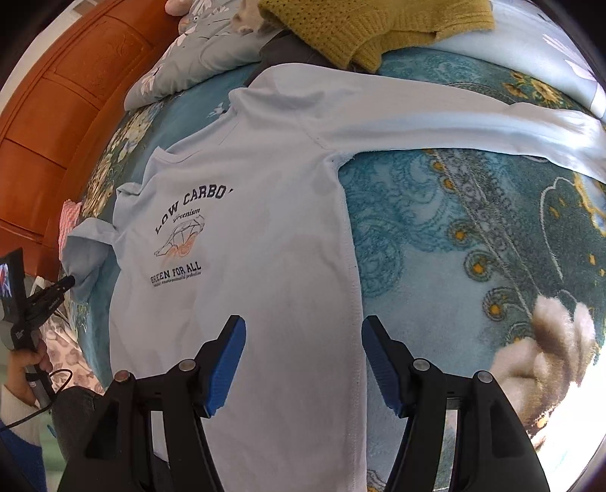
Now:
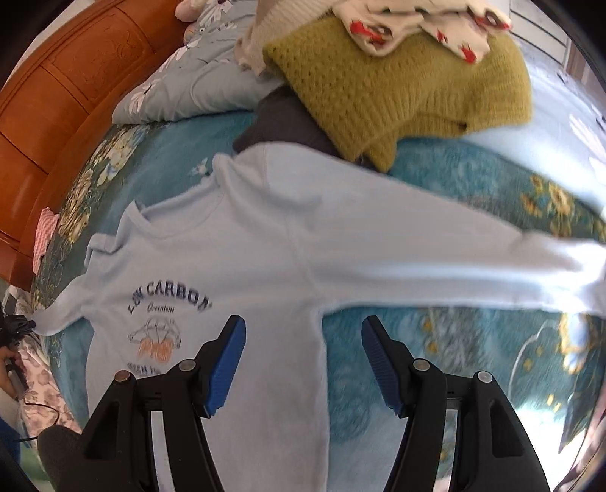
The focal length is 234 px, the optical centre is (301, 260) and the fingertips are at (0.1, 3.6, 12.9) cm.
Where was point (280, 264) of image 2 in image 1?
[295, 140]
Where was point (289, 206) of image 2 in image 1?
[298, 105]
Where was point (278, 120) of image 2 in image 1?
[279, 51]
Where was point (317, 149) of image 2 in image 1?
[314, 64]
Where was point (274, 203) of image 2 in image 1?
[285, 106]
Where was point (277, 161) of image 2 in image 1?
[283, 75]
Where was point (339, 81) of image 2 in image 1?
[321, 14]
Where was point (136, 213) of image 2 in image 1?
[161, 152]
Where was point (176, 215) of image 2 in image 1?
[198, 144]
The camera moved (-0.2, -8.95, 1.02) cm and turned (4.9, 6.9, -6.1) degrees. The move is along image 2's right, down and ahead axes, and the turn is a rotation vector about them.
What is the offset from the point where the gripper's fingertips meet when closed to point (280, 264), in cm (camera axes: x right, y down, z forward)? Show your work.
Match in image 1: (295, 140)
Lens distortion: too large to triangulate
Depth ≈ 17.8 cm
Right of the camera = (x - centre x) × depth / focal length = (280 - 301) × 17.8 / 234 = -1.6 cm
Down from the camera = (y - centre y) × depth / focal length = (264 - 260) × 17.8 / 234 = 0.3 cm
From the fingertips = (right, down, depth) - fingertips = (-1.6, 0.3, 17.8) - (0.1, 3.6, 12.9) = (-1.7, -3.3, 4.9) cm
Between the fingers? no
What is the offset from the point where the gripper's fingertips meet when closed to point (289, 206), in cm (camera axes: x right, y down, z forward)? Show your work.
Match in image 1: (298, 105)
Lens distortion: too large to triangulate
Depth ≈ 18.8 cm
Right of the camera ≈ -1.0 cm
Down from the camera ≈ -4.5 cm
From the fingertips = (right, down, depth) - fingertips = (-1.0, -4.5, 18.8) - (0.1, 3.6, 12.9) = (-1.1, -8.1, 5.9) cm
Between the fingers? no
